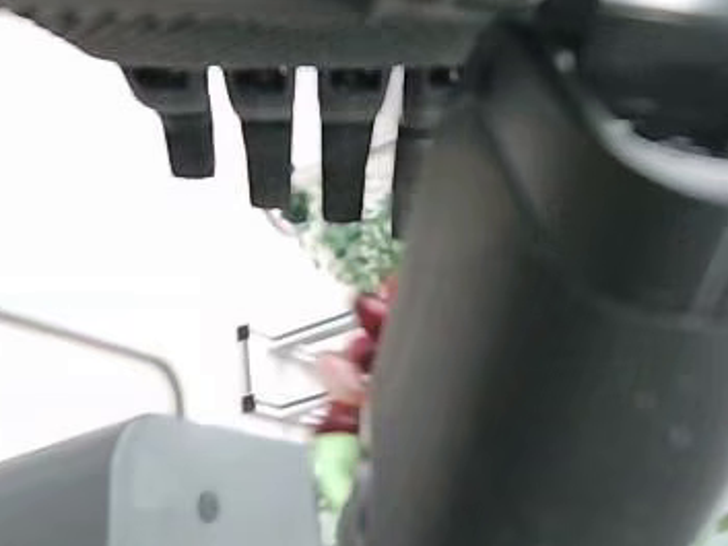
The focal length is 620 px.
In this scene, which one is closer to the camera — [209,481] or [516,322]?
[516,322]

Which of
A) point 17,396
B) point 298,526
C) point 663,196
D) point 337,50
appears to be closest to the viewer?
point 663,196

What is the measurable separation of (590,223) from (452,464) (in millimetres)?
29

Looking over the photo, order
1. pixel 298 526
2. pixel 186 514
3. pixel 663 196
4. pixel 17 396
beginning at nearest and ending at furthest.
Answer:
1. pixel 663 196
2. pixel 186 514
3. pixel 298 526
4. pixel 17 396

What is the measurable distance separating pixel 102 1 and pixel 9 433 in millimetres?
840

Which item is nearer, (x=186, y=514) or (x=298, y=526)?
(x=186, y=514)

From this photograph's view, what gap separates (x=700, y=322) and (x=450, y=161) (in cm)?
2.6

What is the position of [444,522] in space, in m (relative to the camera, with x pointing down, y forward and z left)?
(0.027, 0.071, -0.009)

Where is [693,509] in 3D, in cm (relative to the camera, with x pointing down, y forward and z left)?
(2.3, 6.5, -3.1)

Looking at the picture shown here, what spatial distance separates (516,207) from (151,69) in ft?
0.193

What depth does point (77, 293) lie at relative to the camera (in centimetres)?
92.8

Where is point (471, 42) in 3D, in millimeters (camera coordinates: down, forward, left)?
(-24, 67, -11)

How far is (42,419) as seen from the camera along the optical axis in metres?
0.802

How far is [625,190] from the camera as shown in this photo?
0.051m

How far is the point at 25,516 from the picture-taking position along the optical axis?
0.414 metres

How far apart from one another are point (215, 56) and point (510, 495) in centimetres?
6.0

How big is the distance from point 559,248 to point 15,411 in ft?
2.864

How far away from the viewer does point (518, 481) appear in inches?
2.49

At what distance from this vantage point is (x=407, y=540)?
0.252 feet

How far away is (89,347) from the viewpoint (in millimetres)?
897

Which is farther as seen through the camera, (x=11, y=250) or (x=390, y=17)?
(x=11, y=250)

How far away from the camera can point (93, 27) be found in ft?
0.221

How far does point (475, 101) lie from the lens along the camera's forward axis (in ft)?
0.203
